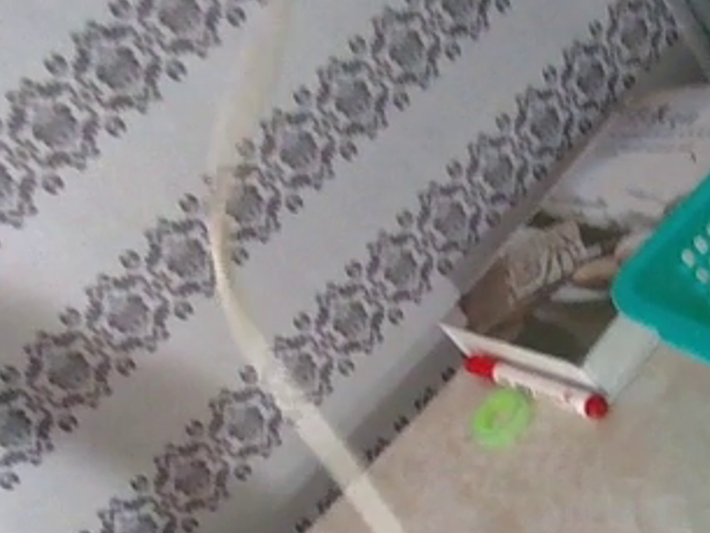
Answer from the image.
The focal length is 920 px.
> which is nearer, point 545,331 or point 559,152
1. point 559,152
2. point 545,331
2
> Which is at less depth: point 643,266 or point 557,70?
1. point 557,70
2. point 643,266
2
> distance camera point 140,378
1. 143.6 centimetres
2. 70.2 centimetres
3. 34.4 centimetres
2
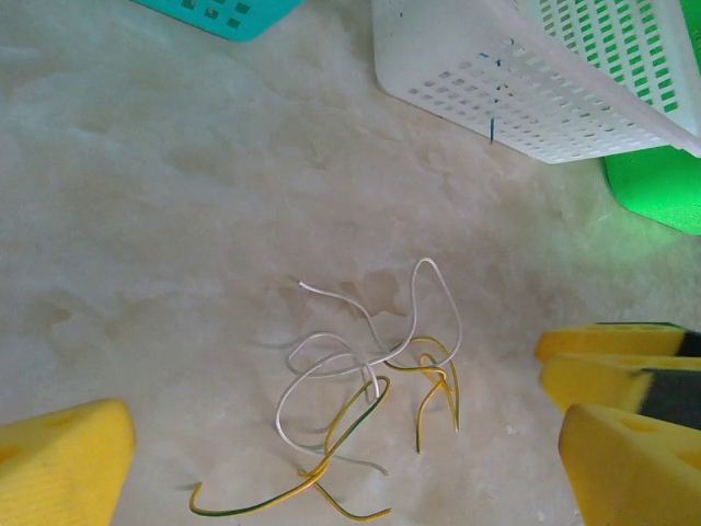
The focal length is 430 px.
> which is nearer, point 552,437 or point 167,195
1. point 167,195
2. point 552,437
1
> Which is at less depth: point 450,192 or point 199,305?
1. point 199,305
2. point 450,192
1
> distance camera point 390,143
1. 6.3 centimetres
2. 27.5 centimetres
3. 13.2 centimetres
2
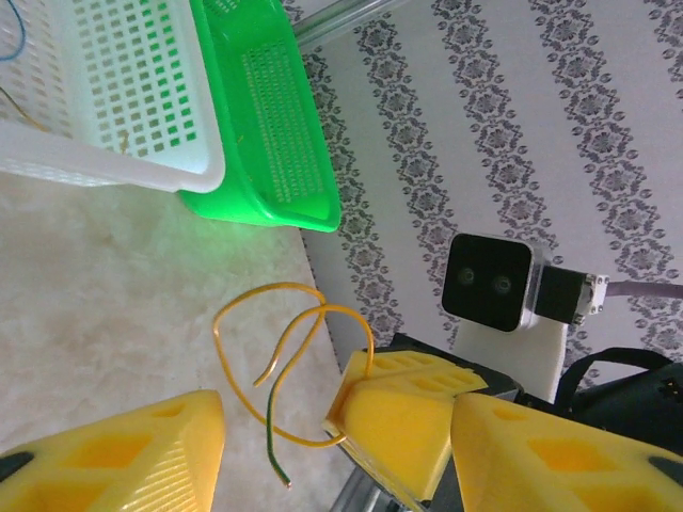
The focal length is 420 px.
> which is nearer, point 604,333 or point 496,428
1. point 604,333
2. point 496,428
2
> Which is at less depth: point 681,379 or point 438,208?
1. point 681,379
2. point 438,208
1
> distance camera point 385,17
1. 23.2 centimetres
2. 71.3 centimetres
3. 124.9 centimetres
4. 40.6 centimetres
2
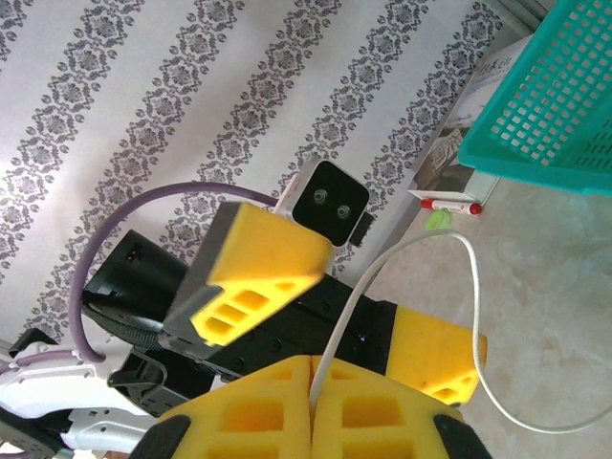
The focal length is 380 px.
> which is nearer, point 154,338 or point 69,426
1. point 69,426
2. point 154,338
2
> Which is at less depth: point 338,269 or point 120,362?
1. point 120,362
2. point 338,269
1
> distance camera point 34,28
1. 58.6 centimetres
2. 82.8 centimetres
1
